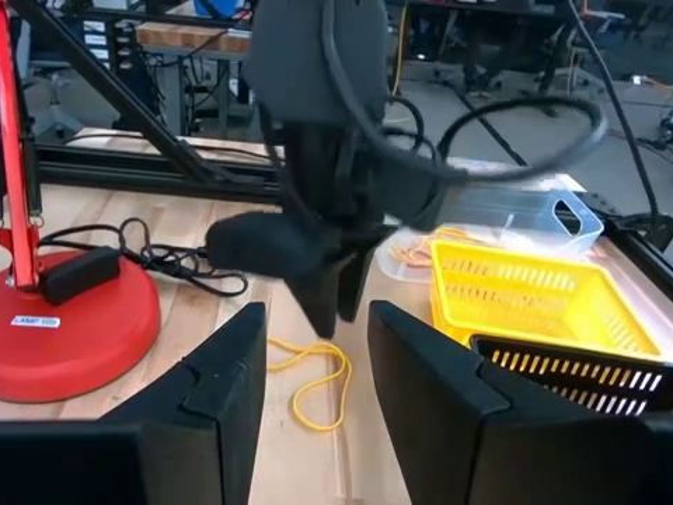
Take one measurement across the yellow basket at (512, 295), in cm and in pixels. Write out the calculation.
Actual size ~ 15.6 cm
Edge pixels: (432, 292), (627, 305)
Size in pixels = sqrt((627 - 432)**2 + (305 - 292)**2) = 195 px
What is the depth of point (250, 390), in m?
0.078
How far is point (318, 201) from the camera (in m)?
0.276
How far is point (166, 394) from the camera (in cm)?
6.4
